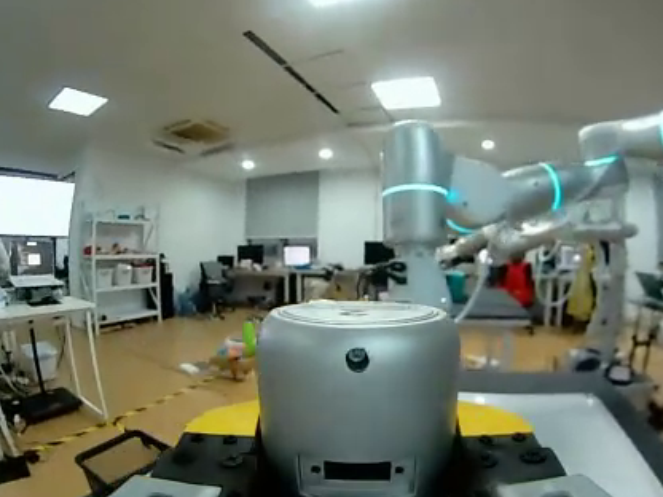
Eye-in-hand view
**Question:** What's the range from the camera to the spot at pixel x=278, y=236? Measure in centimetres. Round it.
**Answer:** 558 centimetres

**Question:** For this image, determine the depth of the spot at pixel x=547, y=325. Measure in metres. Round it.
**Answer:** 3.94 metres

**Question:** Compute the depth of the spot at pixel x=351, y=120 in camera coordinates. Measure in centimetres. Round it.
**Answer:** 385 centimetres

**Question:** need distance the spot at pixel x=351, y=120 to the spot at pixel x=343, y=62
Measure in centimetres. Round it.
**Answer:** 127 centimetres

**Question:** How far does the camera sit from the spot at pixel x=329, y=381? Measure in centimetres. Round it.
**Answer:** 7 centimetres

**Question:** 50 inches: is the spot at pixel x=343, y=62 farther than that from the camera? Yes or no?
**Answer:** Yes

